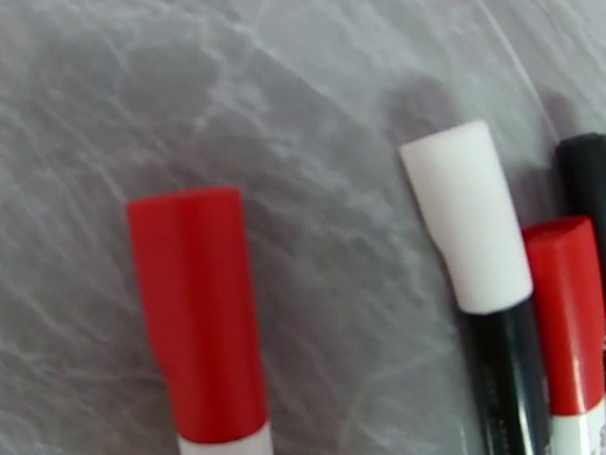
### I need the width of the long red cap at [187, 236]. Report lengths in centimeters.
1.5

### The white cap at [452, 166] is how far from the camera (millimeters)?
72

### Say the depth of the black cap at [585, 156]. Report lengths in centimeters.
7.5

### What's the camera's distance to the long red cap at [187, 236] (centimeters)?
6.4

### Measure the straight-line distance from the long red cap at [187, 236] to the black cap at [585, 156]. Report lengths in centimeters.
7.7

